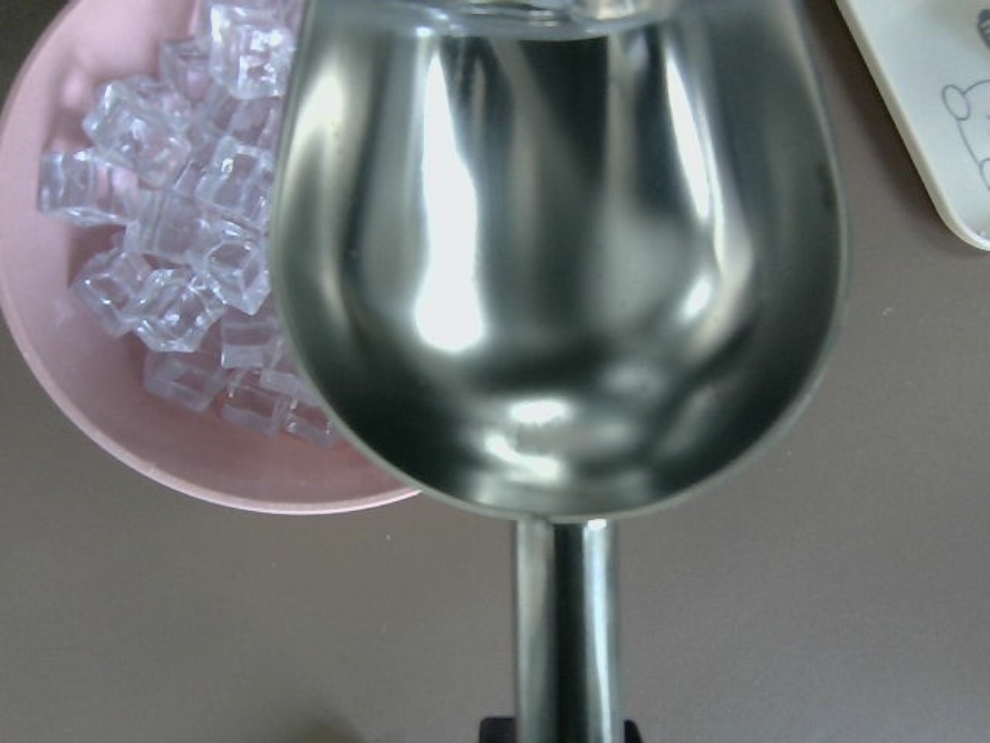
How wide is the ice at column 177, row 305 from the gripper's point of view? My estimate is 29mm.
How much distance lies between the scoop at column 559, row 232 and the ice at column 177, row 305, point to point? Roughly 184mm.
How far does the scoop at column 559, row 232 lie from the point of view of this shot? 161mm, roughly.
